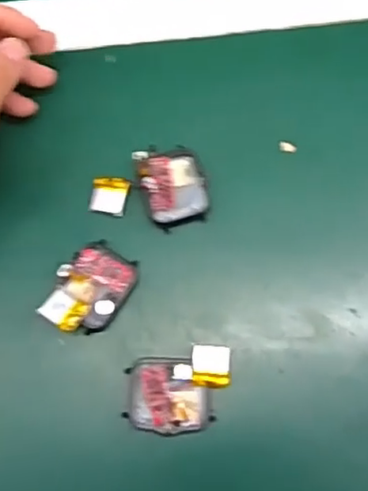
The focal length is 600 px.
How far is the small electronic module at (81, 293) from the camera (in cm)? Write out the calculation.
Opposite edges: (112, 249), (61, 331)
Actual span ≈ 5.4 cm
Span in pixels = √((112 − 61)² + (331 − 249)²) = 97 px
Depth = focal length × actual span ÷ span in pixels = 600 × 5.4 ÷ 97 = 33.4 cm
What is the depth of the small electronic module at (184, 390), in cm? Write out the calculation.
Opposite edges: (129, 382), (230, 382)
Actual span ≈ 5.5 cm
Span in pixels = 230 − 129 = 101 px
Depth = focal length × actual span ÷ span in pixels = 600 × 5.5 ÷ 101 = 32.7 cm
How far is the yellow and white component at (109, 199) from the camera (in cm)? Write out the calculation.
Opposite edges: (113, 177), (105, 214)
Actual span ≈ 2.2 cm
Span in pixels = √((113 − 105)² + (214 − 177)²) = 38 px
Depth = focal length × actual span ÷ span in pixels = 600 × 2.2 ÷ 38 = 34.7 cm
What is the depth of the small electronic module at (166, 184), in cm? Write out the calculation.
Opposite edges: (152, 149), (175, 227)
Actual span ≈ 4.8 cm
Span in pixels = √((175 − 152)² + (227 − 149)²) = 81 px
Depth = focal length × actual span ÷ span in pixels = 600 × 4.8 ÷ 81 = 35.6 cm
